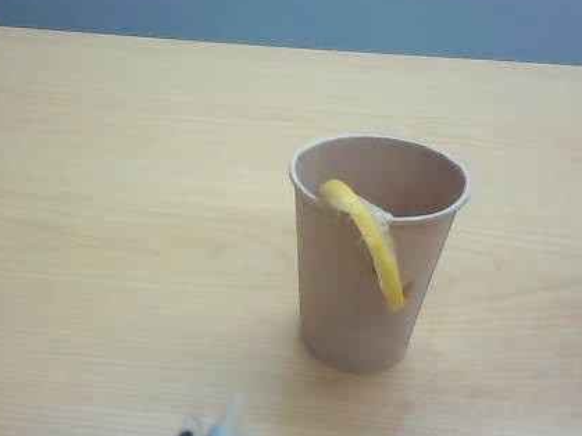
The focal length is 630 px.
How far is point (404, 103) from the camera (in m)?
0.578
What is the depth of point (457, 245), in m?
0.388
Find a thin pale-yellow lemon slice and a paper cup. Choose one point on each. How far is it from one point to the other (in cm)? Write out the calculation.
Thin pale-yellow lemon slice: at (367, 217), depth ~ 22.0 cm
Paper cup: at (352, 332), depth ~ 28.1 cm
Offset in the image plane ~ 5.3 cm
Depth offset = 28.1 - 22.0 = 6.1 cm
Straight-line distance = sqrt(offset in the image plane**2 + depth offset**2) = sqrt(5.3**2 + 6.1**2) = 8.1 cm
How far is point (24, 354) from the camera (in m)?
0.298
